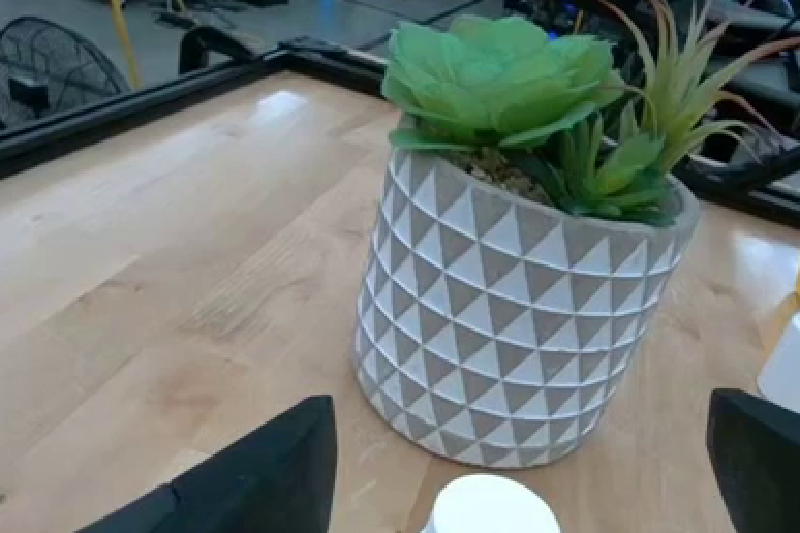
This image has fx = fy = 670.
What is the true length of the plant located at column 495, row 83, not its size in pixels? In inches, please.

3.7 in

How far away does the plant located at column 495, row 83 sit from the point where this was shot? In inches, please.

9.4 in

